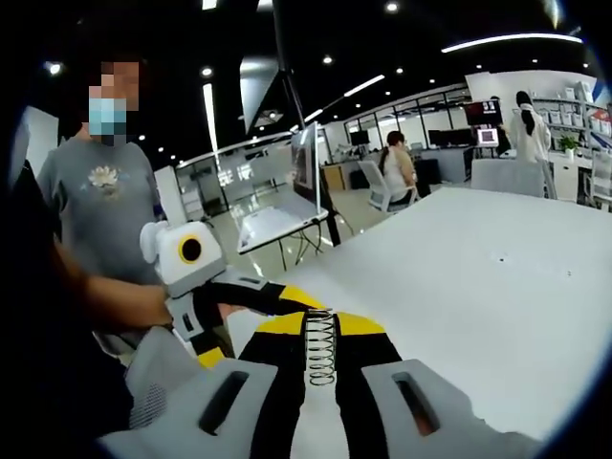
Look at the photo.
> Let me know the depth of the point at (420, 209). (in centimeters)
79.4 centimeters
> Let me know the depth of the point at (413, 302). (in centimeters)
34.7 centimeters
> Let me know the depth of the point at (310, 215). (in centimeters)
56.2 centimeters
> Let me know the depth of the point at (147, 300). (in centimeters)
20.9 centimeters
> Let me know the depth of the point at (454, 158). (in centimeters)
371.6 centimeters
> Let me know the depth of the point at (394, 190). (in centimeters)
200.7 centimeters
